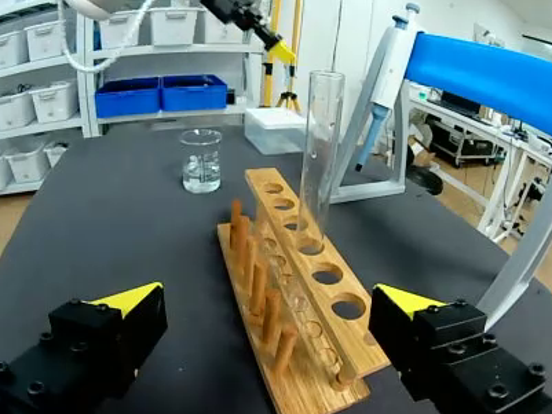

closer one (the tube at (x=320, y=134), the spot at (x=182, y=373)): The tube at (x=320, y=134)
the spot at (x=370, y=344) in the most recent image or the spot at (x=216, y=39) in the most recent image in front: The spot at (x=370, y=344) in the most recent image
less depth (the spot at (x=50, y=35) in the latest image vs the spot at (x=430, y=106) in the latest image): The spot at (x=50, y=35) in the latest image
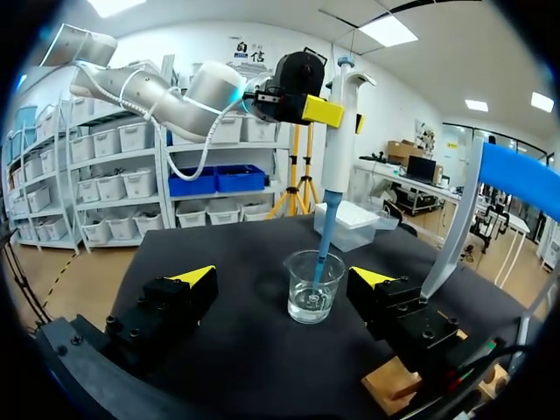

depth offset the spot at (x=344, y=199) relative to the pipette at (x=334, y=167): 254 cm
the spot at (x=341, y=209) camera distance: 42 cm
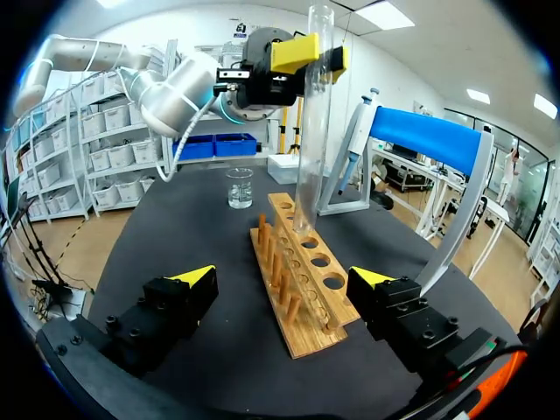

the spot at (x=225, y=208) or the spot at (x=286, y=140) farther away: The spot at (x=286, y=140)
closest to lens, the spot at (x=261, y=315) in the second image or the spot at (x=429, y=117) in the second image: The spot at (x=261, y=315) in the second image
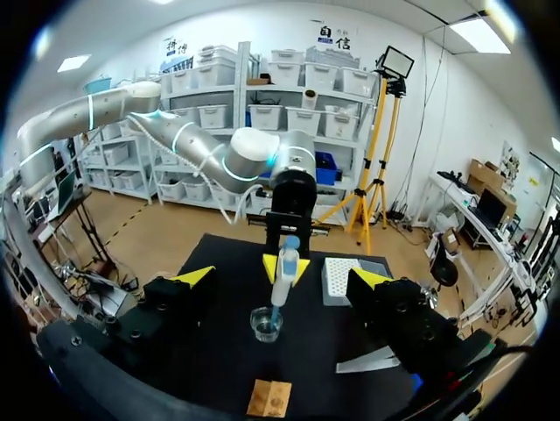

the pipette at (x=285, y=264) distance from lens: 19 cm
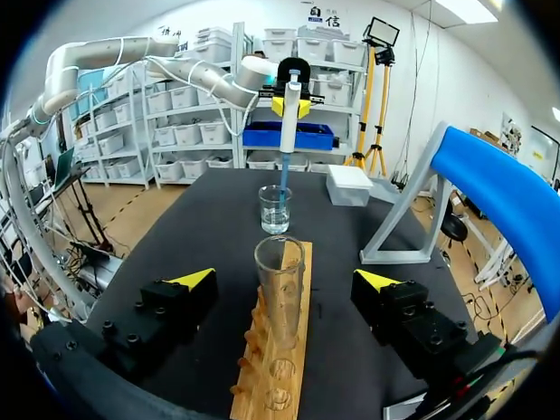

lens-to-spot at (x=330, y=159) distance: 213 cm
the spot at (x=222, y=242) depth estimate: 37 cm
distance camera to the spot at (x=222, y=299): 26 cm
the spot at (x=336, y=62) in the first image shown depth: 245 cm
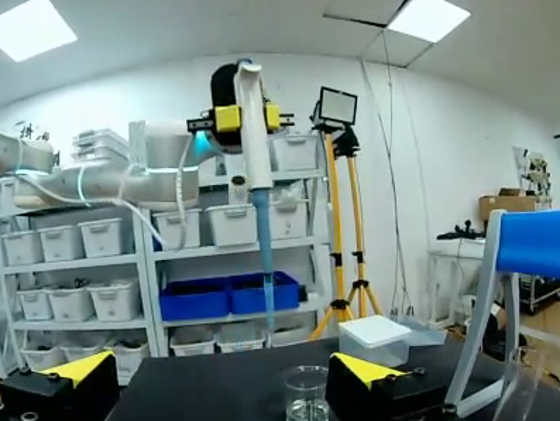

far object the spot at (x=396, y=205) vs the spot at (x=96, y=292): The spot at (x=396, y=205)
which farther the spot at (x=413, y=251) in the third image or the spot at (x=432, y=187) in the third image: The spot at (x=432, y=187) in the third image
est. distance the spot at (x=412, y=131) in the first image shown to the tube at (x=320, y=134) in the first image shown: 292 cm
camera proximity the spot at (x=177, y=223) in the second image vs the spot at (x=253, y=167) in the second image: The spot at (x=177, y=223) in the second image
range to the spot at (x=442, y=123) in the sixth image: 287 cm
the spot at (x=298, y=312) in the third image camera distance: 20 cm
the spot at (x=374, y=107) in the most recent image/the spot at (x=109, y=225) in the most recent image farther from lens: The spot at (x=374, y=107) in the most recent image
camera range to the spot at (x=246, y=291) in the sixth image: 170 cm
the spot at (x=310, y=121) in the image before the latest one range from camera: 206 cm
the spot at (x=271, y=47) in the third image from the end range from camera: 149 cm
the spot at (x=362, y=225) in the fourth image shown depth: 204 cm
